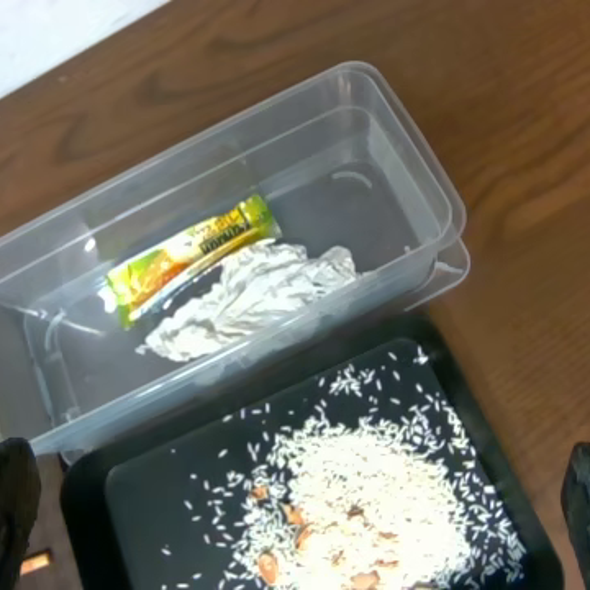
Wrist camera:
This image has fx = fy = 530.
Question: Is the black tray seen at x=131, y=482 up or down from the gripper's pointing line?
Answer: down

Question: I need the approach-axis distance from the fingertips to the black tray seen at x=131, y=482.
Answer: roughly 21.4 cm

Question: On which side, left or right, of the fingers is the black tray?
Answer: left

